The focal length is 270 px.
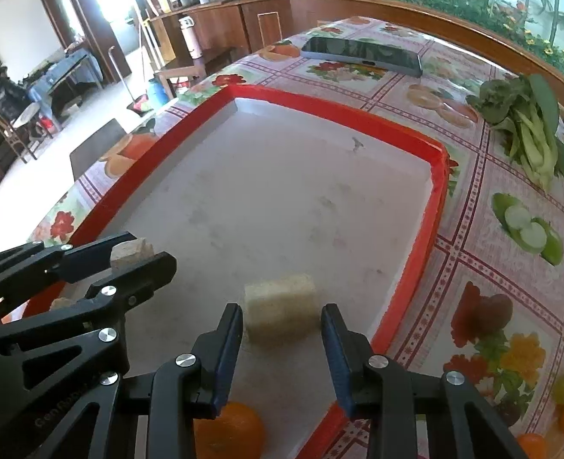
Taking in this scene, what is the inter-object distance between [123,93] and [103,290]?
3080mm

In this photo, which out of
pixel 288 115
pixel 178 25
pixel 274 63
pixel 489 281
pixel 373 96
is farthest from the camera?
pixel 178 25

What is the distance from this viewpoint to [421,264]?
0.11 m

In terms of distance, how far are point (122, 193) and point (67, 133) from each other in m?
3.15

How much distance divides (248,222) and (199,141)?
10.5cm

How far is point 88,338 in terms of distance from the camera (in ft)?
0.22

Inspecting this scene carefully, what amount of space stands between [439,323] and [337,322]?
7.2 centimetres

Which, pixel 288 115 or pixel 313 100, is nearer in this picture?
pixel 313 100

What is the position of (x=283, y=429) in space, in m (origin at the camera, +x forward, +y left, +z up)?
(0.104, -0.001, -0.098)

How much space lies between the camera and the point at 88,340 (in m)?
0.07

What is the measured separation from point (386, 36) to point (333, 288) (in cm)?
44.9

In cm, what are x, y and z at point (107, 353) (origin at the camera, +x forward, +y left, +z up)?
(6.6, 5.7, -4.0)

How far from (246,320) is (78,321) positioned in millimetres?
74

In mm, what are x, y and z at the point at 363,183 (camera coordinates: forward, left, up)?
(177, -57, 32)

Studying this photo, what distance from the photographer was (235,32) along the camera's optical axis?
3.549 ft

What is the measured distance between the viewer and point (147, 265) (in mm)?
119

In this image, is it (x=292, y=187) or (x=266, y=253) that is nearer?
(x=266, y=253)

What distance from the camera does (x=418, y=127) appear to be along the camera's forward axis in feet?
0.69

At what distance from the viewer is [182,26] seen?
37.15 inches

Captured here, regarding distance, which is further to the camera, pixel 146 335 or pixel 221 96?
pixel 221 96

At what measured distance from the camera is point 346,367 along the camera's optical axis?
0.07 m

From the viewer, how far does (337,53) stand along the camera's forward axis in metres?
0.29

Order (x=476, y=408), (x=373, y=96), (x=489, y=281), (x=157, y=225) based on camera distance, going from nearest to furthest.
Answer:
1. (x=476, y=408)
2. (x=489, y=281)
3. (x=157, y=225)
4. (x=373, y=96)
